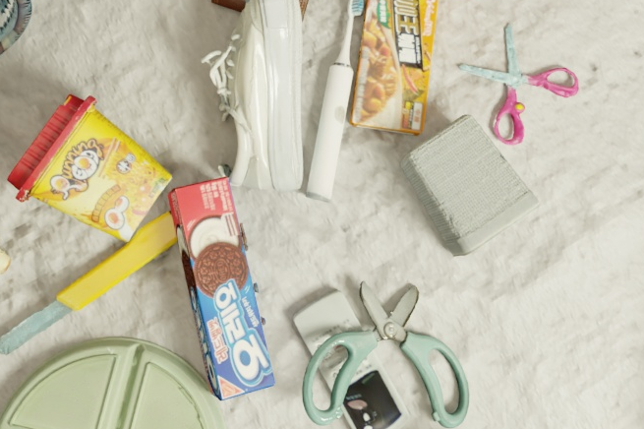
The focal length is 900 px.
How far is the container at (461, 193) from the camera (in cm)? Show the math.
Edges: (429, 139), (498, 233)
Physical size parallel to the image plane ≈ 11.7 cm
Apparent size = √((498 - 429)² + (233 - 139)²) = 117 px
Depth = focal length · physical size / apparent size = 900 · 11.7 / 117 = 90.0 cm
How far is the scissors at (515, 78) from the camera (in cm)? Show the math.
Edges: (495, 138), (572, 71)
Physical size parallel to the image plane ≈ 10.8 cm
Apparent size = √((572 - 495)² + (138 - 71)²) = 102 px
Depth = focal length · physical size / apparent size = 900 · 10.8 / 102 = 95.3 cm
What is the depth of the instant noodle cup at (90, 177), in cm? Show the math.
Edges: (38, 135), (147, 215)
Physical size parallel to the image plane ≈ 13.0 cm
Apparent size = √((147 - 38)² + (215 - 135)²) = 135 px
Depth = focal length · physical size / apparent size = 900 · 13.0 / 135 = 86.7 cm
